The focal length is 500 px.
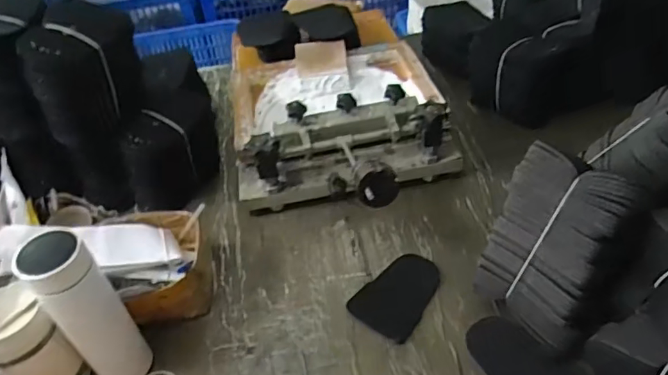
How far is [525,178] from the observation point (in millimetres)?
590

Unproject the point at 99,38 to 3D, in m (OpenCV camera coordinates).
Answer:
(-0.318, -0.201, 0.678)

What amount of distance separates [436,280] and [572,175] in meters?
0.229

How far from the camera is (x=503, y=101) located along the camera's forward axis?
0.893 meters

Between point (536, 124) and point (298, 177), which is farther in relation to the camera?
point (536, 124)

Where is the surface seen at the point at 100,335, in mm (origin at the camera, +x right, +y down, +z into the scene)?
(-265, 169, 570)

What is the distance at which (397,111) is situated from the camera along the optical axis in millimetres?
788

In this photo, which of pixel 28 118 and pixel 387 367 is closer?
pixel 387 367

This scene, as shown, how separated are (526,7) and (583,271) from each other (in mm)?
583

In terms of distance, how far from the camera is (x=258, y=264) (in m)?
0.750

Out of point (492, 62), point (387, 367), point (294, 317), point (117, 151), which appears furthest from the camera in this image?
point (492, 62)

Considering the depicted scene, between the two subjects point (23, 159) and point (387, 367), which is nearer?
point (387, 367)

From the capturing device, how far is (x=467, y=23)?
1.005m

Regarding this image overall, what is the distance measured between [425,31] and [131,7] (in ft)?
4.856

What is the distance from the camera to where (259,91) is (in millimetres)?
954

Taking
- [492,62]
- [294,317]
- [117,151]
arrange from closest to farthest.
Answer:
[294,317]
[117,151]
[492,62]

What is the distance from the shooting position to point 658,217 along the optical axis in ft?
1.709

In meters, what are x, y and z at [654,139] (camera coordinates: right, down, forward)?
(0.354, -0.053, 0.554)

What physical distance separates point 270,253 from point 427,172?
277 mm

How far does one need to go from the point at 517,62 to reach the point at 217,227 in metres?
0.560

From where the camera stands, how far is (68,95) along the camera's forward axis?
0.690 m

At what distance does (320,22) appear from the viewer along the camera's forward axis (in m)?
1.127

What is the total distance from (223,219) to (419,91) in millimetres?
400
